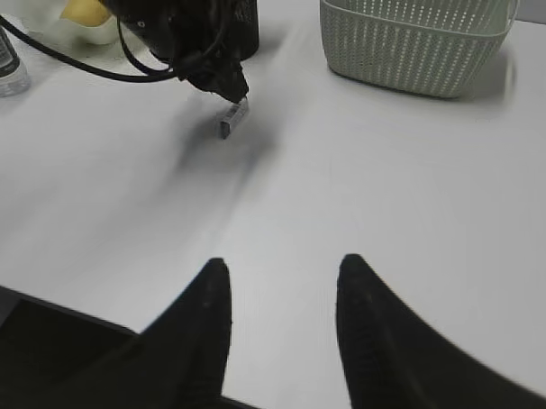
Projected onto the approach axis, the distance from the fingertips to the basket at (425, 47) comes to 37.2 centimetres.
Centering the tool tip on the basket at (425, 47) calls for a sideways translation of 15.0 centimetres to the right.
